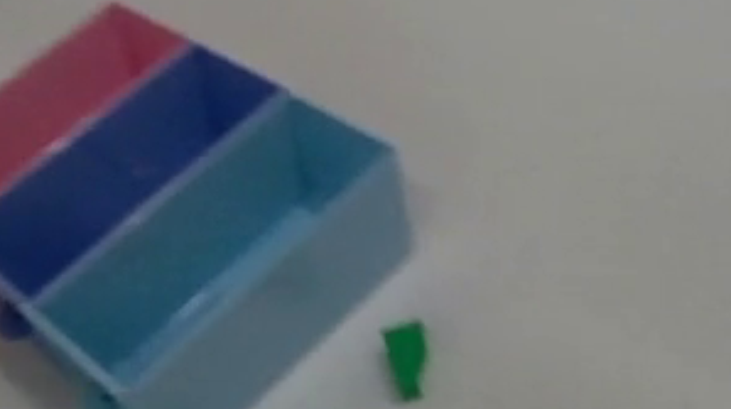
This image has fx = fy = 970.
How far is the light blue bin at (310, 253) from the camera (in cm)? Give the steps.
Real size ~ 17.4 cm
Edges: (89, 402), (369, 138)
Size in pixels = sqrt((369 - 89)**2 + (402 - 138)**2) = 385 px
Distance from the camera = focal length * real size / size in pixels = 970 * 17.4 / 385 = 43.8 cm
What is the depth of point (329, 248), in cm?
43.0
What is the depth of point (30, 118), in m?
0.548
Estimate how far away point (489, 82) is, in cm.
55.3
